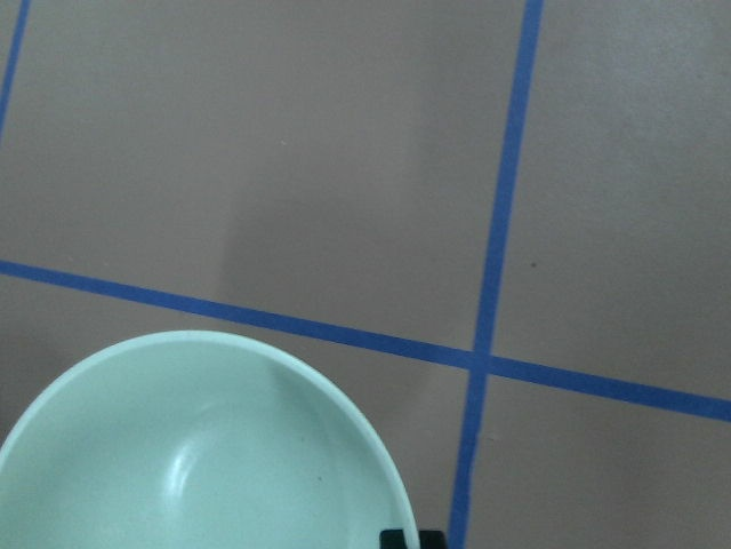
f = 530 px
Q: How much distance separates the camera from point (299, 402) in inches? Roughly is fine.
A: 7
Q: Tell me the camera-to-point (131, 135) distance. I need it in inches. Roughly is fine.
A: 15
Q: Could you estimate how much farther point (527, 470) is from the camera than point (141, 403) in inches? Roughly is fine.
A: 4
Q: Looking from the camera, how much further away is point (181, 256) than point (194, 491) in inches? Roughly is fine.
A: 6
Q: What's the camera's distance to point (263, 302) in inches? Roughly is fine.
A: 13
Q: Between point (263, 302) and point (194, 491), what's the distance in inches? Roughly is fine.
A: 6
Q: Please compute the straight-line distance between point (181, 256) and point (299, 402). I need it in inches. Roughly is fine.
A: 8
